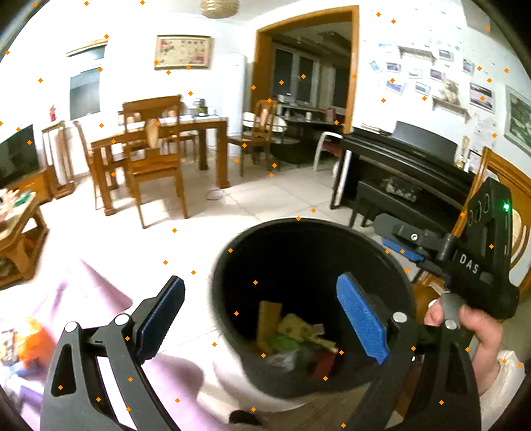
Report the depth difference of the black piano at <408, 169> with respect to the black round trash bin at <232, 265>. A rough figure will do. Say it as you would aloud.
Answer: eighty-four centimetres
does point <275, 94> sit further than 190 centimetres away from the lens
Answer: yes
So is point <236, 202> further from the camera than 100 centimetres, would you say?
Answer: yes
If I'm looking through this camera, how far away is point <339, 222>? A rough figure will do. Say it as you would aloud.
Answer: one hundred seventy-eight centimetres
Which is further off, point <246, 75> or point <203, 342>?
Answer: point <246, 75>
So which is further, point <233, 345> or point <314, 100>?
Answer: point <314, 100>
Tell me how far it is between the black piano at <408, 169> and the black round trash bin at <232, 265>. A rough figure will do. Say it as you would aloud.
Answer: one hundred forty-two centimetres
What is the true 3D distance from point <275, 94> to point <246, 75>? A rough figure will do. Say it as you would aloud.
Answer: eighty-seven centimetres
